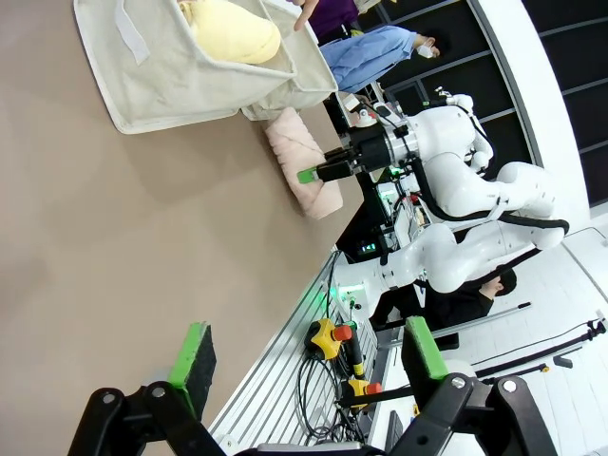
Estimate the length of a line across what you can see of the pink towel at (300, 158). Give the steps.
Actual span ≈ 20.8 cm
Opposite edges: (279, 115), (327, 214)
Apparent span = sqrt((327 - 279)^2 + (214 - 115)^2) = 110 px
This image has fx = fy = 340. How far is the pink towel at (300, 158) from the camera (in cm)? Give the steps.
Distance = focal length * actual span / apparent span = 340 * 20.8 / 110 = 64.3 cm
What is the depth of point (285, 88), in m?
0.572
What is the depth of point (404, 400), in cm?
117.6
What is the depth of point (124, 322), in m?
0.279
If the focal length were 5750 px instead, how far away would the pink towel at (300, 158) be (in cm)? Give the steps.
Distance = focal length * actual span / apparent span = 5750 * 20.8 / 110 = 1087.3 cm
